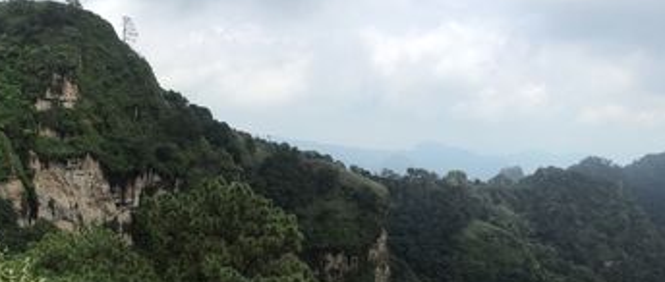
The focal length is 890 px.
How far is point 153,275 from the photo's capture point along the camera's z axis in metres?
28.0

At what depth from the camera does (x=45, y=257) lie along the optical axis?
31.3m

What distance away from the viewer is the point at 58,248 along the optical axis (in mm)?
31623

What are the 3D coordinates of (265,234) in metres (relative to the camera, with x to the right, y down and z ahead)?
(-2.19, 3.08, 29.08)

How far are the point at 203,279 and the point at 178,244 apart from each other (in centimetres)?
170

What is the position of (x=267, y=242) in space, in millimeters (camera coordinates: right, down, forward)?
(-2119, 3313, 28927)

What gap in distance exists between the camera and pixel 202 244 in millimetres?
27754

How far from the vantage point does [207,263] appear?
26.8 m

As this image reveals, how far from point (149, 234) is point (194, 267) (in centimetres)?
262

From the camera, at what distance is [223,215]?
28.4 meters

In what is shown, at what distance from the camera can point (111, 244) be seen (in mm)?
30566

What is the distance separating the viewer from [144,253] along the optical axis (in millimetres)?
29982

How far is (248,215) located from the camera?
28.8 metres

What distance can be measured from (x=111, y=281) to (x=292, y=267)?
590cm

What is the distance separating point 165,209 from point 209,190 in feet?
5.23

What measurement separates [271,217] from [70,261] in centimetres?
741

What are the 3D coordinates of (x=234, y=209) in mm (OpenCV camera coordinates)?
(-3149, 2211, 28494)
